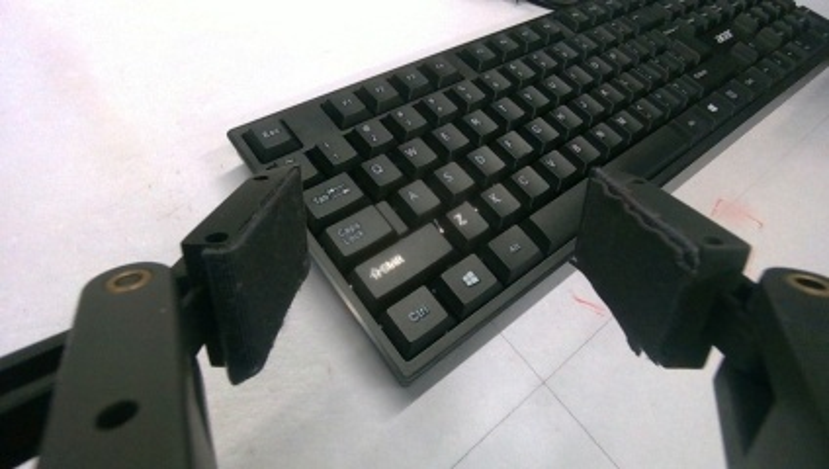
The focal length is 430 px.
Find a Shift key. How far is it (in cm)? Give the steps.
Position in the image: (397, 268)
Opposite edges: (360, 295), (443, 236)
Apparent size = sqrt((443 - 360)^2 + (295 - 236)^2) = 102 px
Real size: about 3.8 cm
Depth = focal length * real size / apparent size = 430 * 3.8 / 102 = 16.0 cm
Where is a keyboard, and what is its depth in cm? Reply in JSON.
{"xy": [444, 151], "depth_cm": 18.7}
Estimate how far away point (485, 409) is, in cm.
14.7
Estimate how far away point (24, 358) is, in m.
0.065
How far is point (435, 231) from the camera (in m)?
0.163
